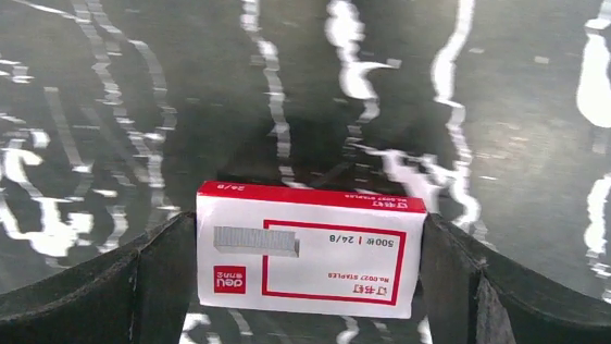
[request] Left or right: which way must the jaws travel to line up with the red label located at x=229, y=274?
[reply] From the hand's current position, the red label located at x=229, y=274 is to the left.
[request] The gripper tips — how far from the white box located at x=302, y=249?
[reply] Measured at the fingertips, my distance to the white box located at x=302, y=249 is 0.011 meters.
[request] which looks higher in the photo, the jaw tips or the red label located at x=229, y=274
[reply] In the photo, the jaw tips appear higher than the red label located at x=229, y=274.
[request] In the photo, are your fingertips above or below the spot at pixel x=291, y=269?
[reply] In the photo, the fingertips are above the spot at pixel x=291, y=269.
